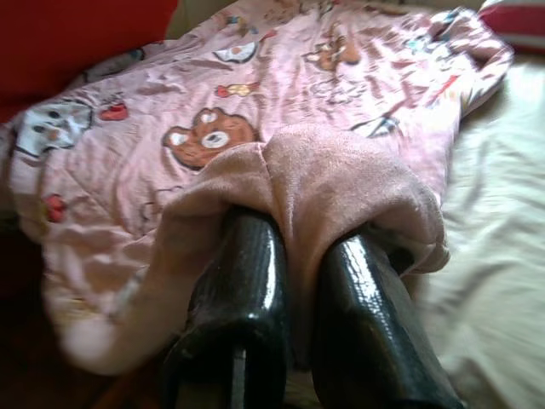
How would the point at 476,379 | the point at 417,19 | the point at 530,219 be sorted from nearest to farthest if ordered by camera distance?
1. the point at 476,379
2. the point at 530,219
3. the point at 417,19

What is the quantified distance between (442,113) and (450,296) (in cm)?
41.2

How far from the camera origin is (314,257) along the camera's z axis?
0.064 m

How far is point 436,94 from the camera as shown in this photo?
2.457 ft

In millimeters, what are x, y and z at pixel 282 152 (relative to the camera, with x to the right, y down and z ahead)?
(3, -12, 84)

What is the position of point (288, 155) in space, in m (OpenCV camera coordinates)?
(0.004, -0.011, 0.083)

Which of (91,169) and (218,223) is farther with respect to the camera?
(91,169)

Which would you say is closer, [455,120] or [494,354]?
[494,354]

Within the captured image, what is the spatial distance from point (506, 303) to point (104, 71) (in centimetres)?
104.1

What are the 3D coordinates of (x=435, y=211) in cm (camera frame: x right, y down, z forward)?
(4.4, 0.3, 9.0)

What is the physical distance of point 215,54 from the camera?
92.4 centimetres

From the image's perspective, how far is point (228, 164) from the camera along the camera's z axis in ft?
0.292

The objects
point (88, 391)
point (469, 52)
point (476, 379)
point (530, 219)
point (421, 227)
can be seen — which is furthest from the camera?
point (469, 52)

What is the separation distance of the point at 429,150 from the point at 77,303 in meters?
0.621

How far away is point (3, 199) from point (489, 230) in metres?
0.862

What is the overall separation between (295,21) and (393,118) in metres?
0.595

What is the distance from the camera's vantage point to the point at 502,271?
0.449m

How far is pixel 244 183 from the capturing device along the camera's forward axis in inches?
3.09

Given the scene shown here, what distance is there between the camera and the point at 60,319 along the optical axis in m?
0.472

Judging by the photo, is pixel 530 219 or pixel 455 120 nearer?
pixel 530 219

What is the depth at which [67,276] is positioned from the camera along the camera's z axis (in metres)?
0.517

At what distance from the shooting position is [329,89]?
0.811m

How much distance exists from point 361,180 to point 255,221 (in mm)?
26
